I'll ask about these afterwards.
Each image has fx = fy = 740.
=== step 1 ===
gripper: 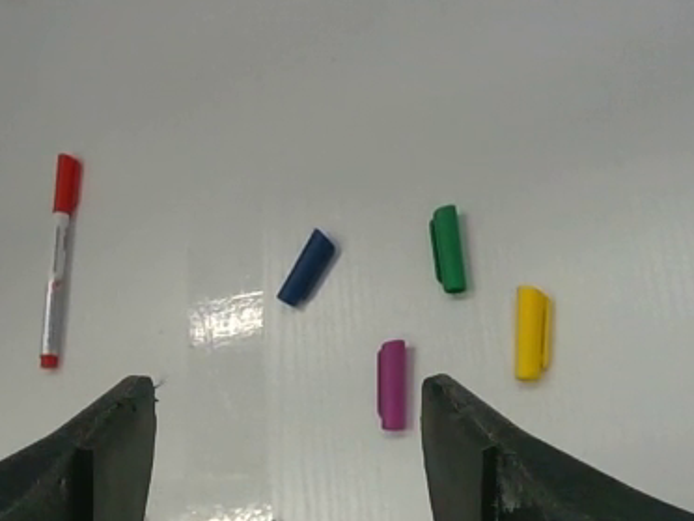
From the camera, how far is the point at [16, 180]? 0.497m
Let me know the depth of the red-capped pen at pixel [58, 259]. 0.452m
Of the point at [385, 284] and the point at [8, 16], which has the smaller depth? The point at [385, 284]
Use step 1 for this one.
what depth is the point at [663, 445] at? 0.301m
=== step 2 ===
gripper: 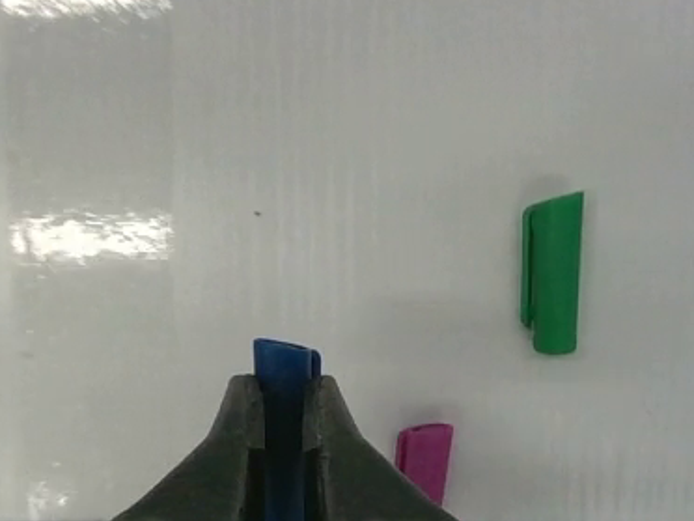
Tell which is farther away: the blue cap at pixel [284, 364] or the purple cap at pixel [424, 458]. The purple cap
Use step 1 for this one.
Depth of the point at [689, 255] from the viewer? 0.322m
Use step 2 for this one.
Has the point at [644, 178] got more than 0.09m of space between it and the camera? Yep
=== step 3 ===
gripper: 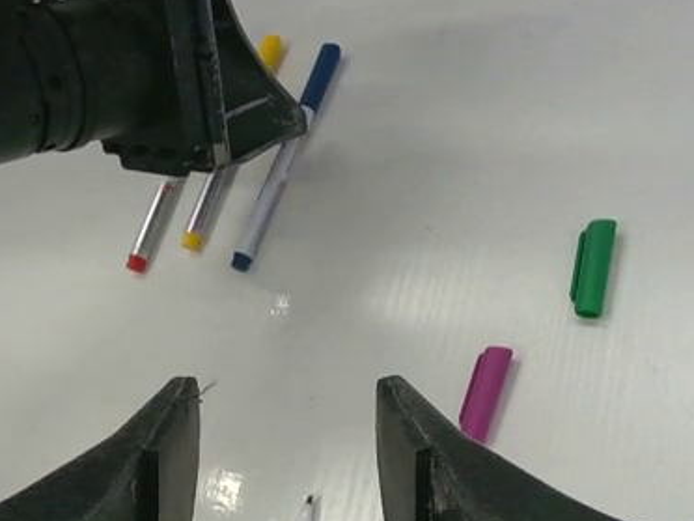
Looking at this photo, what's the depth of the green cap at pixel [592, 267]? 0.312m
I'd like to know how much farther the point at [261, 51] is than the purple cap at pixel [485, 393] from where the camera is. 0.145m
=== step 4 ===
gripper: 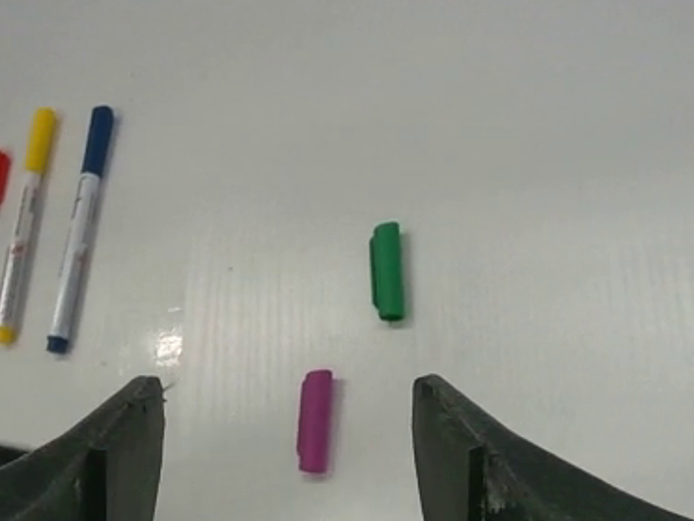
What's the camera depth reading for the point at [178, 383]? 0.335m
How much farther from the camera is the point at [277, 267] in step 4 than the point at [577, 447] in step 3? 0.050m
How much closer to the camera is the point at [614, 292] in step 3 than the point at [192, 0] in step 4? 0.116m
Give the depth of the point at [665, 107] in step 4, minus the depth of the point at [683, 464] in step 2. 0.108m
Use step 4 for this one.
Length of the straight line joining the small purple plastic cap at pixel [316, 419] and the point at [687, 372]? 0.139m
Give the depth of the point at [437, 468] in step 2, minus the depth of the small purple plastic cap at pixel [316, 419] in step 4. -0.105m
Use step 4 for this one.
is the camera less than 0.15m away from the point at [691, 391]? Nope
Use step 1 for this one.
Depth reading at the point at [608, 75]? 0.361m
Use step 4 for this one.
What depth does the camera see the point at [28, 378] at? 0.367m
